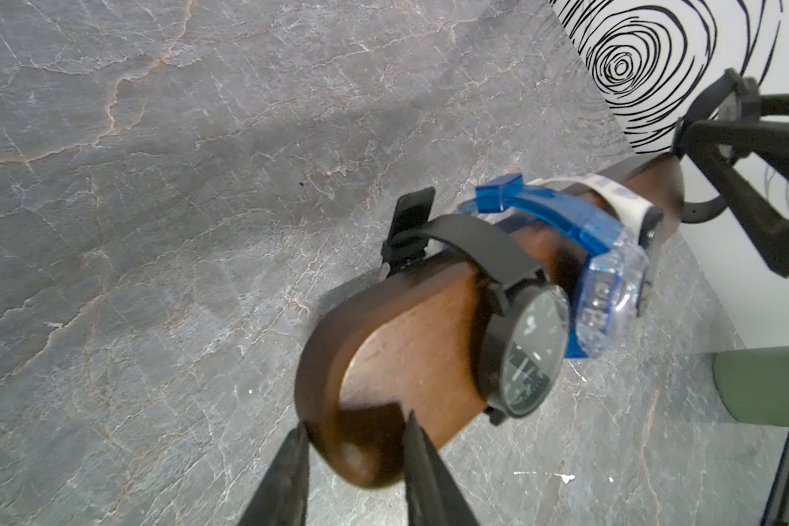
> Shift needed to aim at the blue watch, excluding any forward motion? (in cm) No need to be exact. Count right and down as positive.
+8, -2
> What distance separates the blue watch from the camera? (in cm) No need to be exact.
12
> In the wrist camera, up or down from the end effector centerline, how far is the dark brown T-shaped stand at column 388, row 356? (in cm) No need to be exact. Count down as positive.
-2
